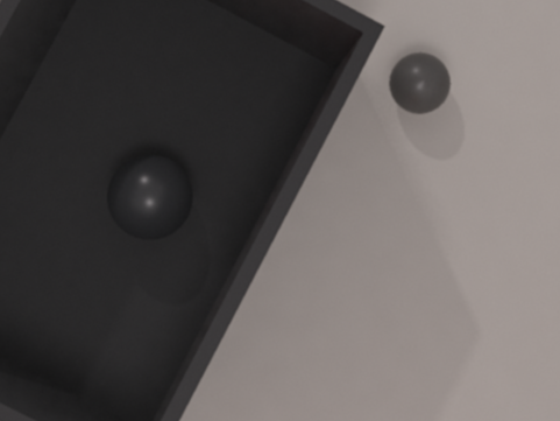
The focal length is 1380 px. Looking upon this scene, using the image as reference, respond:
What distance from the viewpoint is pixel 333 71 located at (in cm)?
96.3

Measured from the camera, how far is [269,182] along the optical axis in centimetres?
95.9

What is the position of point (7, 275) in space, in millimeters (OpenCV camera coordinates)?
(-185, 44, 948)

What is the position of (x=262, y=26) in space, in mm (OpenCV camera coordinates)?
(-12, -127, 948)

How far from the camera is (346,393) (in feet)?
3.153

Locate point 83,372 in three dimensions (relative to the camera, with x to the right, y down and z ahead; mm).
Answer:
(-133, 110, 949)

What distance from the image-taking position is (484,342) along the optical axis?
96.7cm

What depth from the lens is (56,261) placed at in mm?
950

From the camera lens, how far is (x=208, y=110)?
95.8 cm

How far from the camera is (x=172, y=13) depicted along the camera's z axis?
95.8 cm

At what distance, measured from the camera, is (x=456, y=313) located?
967 mm

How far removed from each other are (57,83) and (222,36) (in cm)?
11.8

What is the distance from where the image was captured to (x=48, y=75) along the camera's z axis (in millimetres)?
953
